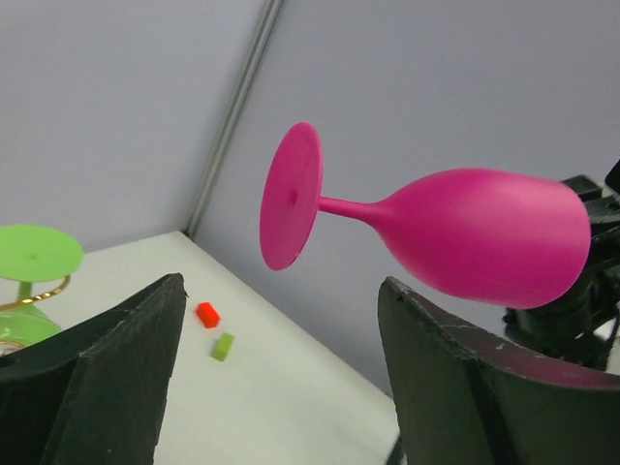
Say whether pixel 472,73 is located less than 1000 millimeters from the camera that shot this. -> Yes
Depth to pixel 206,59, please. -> It's 850 millimeters away.
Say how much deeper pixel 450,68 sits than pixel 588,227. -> 547 millimeters more distance.
